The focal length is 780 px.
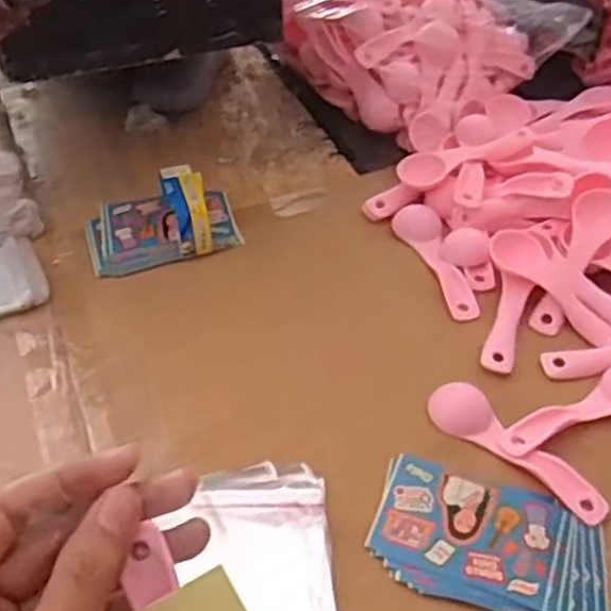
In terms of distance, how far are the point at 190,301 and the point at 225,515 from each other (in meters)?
0.163

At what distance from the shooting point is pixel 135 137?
0.669m

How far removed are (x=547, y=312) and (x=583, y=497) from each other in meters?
0.135

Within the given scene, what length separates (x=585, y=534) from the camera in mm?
412

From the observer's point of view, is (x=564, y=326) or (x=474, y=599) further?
(x=564, y=326)

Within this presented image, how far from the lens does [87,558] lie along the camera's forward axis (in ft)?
0.854

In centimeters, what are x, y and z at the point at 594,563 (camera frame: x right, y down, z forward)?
(14.7, 13.1, 40.1)

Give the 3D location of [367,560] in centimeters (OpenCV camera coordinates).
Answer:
(3.2, 13.0, 40.2)

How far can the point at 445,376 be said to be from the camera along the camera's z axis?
48.4 centimetres

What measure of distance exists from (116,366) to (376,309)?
6.79 inches

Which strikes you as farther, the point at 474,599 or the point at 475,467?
the point at 475,467

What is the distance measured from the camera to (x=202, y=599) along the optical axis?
0.906 ft

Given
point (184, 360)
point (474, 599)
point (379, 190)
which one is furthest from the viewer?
point (379, 190)

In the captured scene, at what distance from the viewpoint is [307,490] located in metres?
0.406

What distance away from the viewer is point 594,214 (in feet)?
1.763

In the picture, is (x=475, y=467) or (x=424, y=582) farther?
(x=475, y=467)

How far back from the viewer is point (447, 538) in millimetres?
407

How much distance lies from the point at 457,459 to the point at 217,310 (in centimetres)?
18.2

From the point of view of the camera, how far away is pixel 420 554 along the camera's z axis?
40.1cm

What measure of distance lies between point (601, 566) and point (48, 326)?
0.357 meters

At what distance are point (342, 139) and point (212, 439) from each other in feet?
1.066

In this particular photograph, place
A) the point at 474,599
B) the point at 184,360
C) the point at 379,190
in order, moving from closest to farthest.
the point at 474,599
the point at 184,360
the point at 379,190

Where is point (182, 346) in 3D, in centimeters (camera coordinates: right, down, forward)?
(-7.9, 2.6, 50.1)
